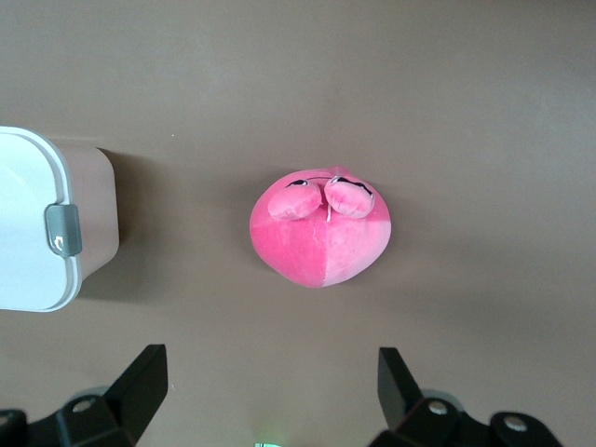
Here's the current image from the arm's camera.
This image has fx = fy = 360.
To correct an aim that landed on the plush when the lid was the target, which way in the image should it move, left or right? left
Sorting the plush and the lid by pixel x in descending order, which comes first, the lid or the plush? the plush
